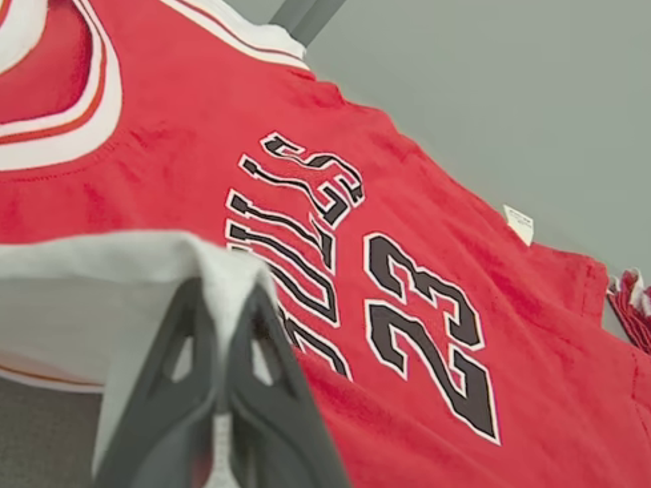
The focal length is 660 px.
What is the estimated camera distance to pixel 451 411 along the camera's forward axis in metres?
0.29

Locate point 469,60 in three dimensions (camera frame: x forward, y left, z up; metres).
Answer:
(0.862, -0.175, 0.229)

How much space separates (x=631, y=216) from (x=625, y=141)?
0.528 feet

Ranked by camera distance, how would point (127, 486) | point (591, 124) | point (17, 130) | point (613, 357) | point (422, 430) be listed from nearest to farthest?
1. point (127, 486)
2. point (17, 130)
3. point (422, 430)
4. point (613, 357)
5. point (591, 124)

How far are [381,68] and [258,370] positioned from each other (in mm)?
805

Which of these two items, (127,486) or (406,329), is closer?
(127,486)

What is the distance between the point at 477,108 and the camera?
0.91 m

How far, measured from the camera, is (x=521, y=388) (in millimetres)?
338

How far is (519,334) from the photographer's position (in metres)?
0.37

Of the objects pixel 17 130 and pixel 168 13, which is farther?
pixel 168 13

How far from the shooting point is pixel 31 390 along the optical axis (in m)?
0.17

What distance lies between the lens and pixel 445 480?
10.16 inches

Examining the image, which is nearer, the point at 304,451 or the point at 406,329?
the point at 304,451

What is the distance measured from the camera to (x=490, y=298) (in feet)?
1.23

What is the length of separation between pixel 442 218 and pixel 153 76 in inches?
7.84

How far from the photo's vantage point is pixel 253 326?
0.301ft

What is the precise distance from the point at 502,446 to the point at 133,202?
0.19 meters

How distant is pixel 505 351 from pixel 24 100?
26.0 cm

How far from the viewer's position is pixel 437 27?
82.1 centimetres

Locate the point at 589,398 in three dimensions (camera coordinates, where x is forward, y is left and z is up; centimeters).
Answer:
(37.7, -14.0, -8.4)

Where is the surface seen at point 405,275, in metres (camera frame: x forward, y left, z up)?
(0.332, -0.038, -0.016)

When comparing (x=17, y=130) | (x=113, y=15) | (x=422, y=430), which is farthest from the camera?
(x=113, y=15)

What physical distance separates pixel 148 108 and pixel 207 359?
211mm
